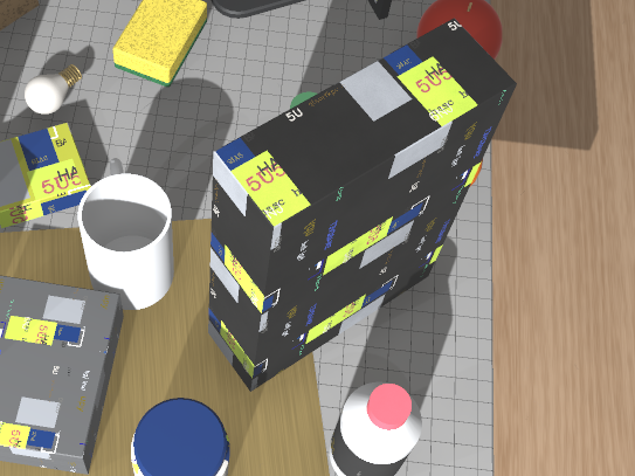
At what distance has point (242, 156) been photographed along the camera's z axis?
24.54 inches

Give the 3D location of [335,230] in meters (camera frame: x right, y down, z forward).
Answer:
(0.011, -0.005, 0.673)

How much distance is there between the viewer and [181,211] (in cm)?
92.8

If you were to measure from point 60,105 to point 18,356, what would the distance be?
0.26 m

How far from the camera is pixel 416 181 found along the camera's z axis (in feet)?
2.29

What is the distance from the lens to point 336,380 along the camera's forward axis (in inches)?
34.23

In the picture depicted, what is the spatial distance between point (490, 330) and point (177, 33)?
1.308ft

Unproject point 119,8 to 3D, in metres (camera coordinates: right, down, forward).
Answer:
(-0.195, -0.227, 1.025)

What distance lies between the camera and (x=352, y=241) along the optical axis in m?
0.71

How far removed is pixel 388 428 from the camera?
0.74 meters

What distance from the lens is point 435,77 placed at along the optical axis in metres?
0.66

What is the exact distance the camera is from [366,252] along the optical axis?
752 millimetres

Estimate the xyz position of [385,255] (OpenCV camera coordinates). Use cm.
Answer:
(5.1, 1.3, 78.8)

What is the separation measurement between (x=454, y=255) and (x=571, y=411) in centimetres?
103.3

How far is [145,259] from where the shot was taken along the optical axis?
0.80 metres
